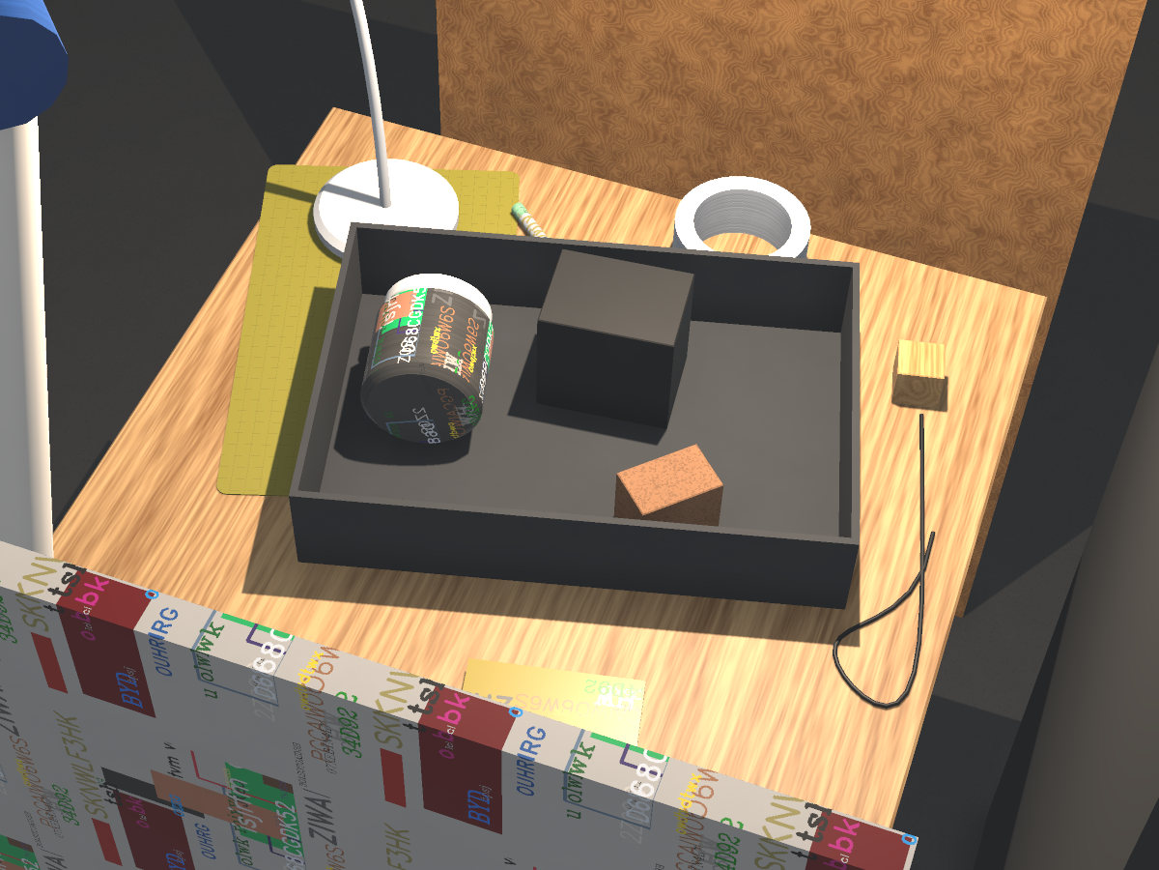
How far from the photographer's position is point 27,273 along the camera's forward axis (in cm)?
102.0

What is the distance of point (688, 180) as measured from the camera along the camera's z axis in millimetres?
1989

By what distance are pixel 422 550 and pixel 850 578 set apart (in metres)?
0.291

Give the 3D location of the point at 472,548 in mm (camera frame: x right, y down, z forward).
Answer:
(-73, 77, 1387)

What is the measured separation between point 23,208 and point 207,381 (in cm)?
53.8

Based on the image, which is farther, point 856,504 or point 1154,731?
point 856,504

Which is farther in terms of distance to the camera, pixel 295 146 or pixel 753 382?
pixel 295 146

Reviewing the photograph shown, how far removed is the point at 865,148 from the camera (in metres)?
1.881

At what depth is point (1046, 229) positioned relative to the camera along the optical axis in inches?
73.95

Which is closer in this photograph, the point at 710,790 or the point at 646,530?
the point at 710,790

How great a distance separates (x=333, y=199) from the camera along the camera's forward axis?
5.315 feet

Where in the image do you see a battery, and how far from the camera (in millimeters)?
[527, 220], 1621 millimeters

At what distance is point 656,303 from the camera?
1452mm

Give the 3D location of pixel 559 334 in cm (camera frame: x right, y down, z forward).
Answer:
(-1.4, -7.1, 144.6)

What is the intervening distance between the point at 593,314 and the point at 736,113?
0.526 m

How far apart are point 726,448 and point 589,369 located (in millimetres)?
117

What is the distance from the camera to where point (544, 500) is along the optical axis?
57.22 inches

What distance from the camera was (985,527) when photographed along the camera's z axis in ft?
7.276
